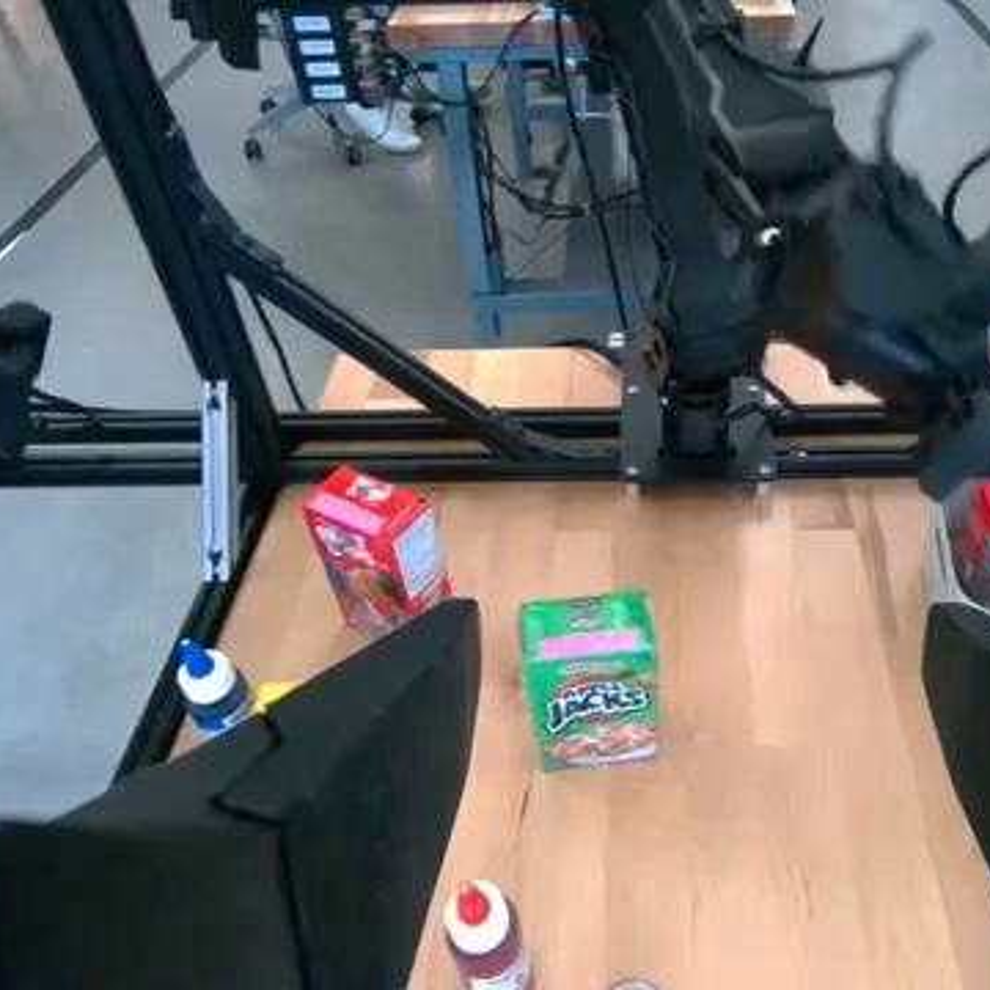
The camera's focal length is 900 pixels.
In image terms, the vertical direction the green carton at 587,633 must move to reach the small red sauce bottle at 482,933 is down.
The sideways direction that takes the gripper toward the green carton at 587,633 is left.
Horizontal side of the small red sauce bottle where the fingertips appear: right
